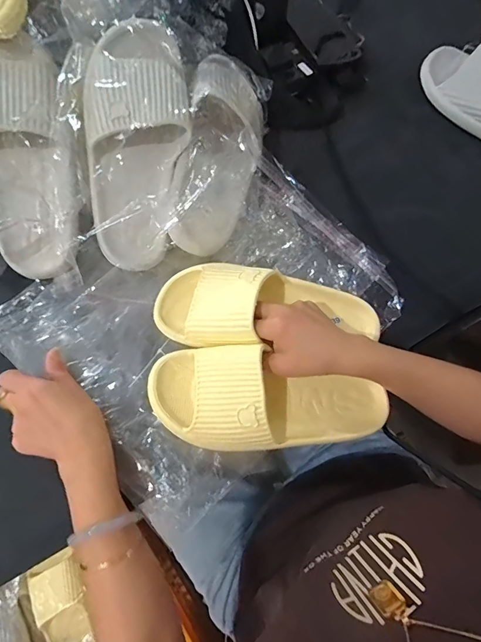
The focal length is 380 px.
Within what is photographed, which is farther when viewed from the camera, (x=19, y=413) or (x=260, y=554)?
(x=260, y=554)

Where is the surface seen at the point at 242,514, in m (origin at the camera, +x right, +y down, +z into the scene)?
(0.003, 0.307, 0.608)

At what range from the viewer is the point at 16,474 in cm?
43.0

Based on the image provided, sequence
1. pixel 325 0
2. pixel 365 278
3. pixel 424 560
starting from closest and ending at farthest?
pixel 424 560, pixel 365 278, pixel 325 0

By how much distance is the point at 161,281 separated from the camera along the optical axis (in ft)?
1.494

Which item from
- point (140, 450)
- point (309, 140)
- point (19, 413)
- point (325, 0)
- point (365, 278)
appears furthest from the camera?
point (325, 0)

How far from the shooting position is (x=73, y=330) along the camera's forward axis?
0.442 m

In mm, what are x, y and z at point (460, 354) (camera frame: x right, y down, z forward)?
(707, 106, 1226)

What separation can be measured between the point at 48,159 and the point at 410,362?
1.451ft

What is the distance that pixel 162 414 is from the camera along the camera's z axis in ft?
1.285

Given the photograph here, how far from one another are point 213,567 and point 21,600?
45.0 centimetres

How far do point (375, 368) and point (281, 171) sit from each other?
0.809 feet

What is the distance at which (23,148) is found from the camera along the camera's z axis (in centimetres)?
41.8

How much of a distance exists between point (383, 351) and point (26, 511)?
41.9 centimetres

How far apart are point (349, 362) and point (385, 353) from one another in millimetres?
42

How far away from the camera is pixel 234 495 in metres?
0.619

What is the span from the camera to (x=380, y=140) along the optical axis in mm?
578

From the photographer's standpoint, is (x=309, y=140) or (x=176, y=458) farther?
(x=309, y=140)

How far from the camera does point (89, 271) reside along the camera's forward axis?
48.1 cm

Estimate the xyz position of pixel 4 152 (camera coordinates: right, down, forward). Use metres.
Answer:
(-0.260, -0.185, 0.421)

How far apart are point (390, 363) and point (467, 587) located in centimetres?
18.4

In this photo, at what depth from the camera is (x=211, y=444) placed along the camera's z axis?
0.383 metres

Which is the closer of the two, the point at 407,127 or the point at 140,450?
the point at 140,450
